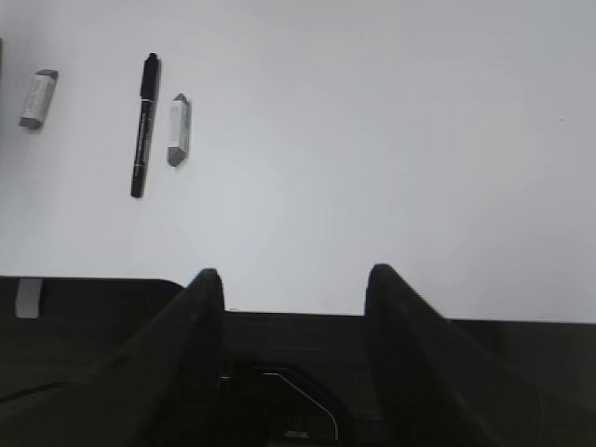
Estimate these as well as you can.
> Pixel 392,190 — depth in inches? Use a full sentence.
The range from the camera to pixel 392,190 is 14.5 in.
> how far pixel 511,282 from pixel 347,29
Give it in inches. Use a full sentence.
The straight-line distance between pixel 511,282 and pixel 347,29 is 10.1 in.
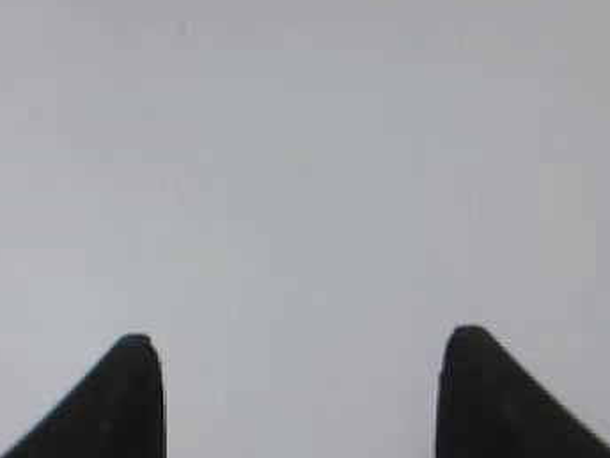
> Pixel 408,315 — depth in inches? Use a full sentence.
The range from the camera to pixel 408,315 is 13.6 in.
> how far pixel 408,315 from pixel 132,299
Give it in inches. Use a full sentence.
The straight-line distance between pixel 408,315 and pixel 132,299 is 4.3 in.
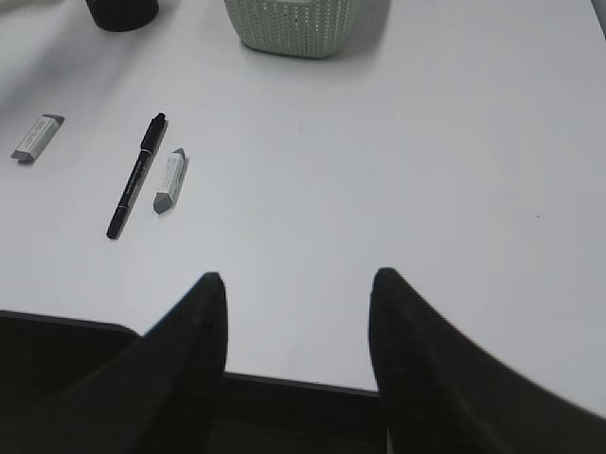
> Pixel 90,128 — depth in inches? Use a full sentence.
The range from the camera to pixel 90,128 is 17.9 in.
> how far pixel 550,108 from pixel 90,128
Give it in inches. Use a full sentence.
The straight-line distance between pixel 550,108 and pixel 90,128 is 17.8 in.
